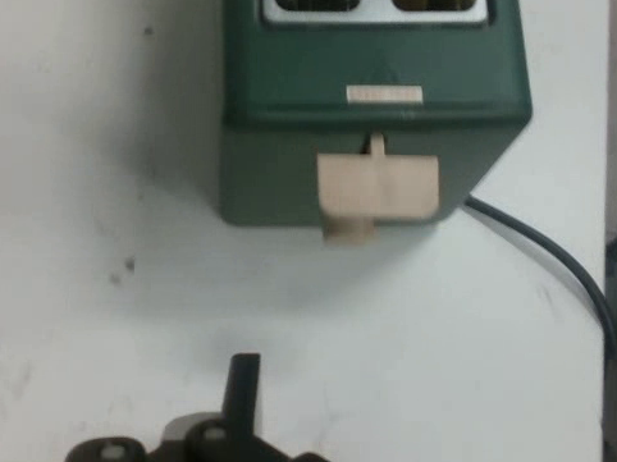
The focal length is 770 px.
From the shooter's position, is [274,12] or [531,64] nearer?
[274,12]

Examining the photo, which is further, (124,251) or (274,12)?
(124,251)

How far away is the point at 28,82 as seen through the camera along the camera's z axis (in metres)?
0.472

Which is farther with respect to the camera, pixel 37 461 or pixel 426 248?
pixel 426 248

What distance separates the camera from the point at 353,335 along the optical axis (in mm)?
449

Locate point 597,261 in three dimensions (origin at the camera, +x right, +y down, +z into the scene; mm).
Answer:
(176, 19, 476)

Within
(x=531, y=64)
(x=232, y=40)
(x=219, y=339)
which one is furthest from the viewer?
(x=531, y=64)

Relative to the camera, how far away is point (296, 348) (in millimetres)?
444

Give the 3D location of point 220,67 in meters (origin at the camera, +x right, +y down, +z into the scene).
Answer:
(-0.036, -0.068, 0.321)

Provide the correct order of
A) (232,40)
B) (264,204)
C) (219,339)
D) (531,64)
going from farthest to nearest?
(531,64) → (219,339) → (264,204) → (232,40)

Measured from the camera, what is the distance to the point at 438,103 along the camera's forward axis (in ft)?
1.032

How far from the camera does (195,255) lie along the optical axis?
453 millimetres

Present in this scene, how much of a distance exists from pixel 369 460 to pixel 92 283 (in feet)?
0.609

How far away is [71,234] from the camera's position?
45.0 cm

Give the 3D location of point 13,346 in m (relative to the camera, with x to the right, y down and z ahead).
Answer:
(-0.164, 0.064, 0.431)

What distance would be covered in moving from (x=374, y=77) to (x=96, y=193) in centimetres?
21.2

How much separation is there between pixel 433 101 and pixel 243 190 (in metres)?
0.114

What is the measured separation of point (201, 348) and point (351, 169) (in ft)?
0.570

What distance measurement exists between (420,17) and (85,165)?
233mm

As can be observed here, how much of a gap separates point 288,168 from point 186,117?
0.142 meters

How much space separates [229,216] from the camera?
434mm

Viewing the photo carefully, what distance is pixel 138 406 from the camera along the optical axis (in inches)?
16.87

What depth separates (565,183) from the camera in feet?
1.598
